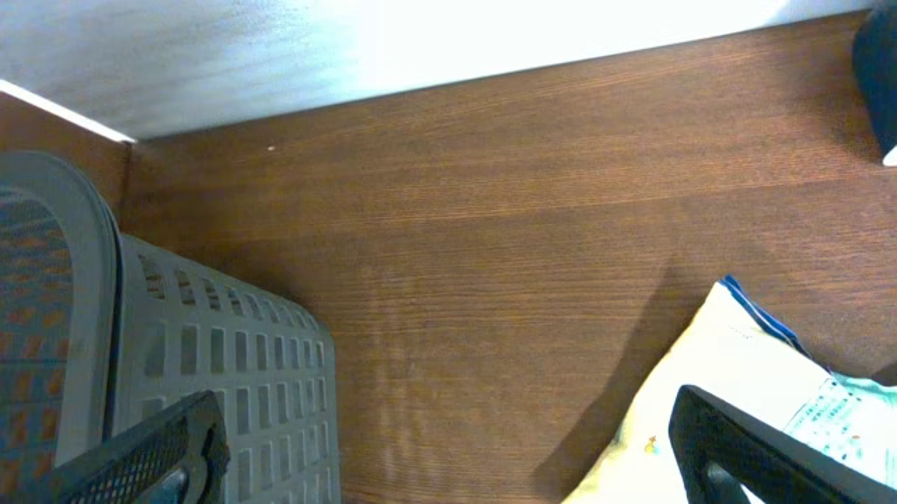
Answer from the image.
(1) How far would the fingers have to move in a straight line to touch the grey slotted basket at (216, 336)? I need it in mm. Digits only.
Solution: 248
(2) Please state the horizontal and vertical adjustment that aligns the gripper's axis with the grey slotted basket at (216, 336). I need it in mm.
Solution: left: 150; down: 104
